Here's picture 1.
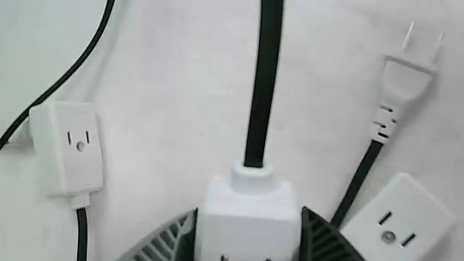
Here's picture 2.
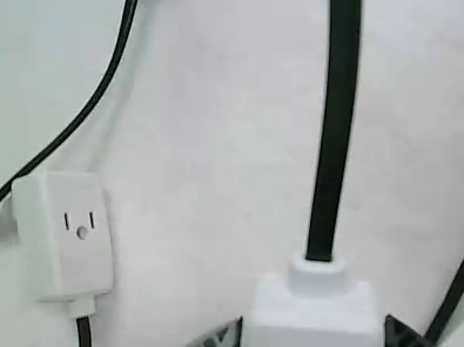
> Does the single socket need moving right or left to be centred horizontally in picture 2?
Right
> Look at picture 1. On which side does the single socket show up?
Left
